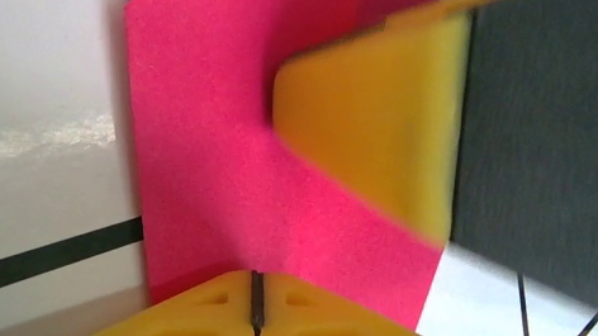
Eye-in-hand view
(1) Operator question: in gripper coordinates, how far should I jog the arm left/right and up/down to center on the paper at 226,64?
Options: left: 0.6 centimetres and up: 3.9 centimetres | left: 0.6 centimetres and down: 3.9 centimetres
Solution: left: 0.6 centimetres and up: 3.9 centimetres
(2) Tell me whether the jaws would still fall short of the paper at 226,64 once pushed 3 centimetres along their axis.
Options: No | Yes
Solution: No
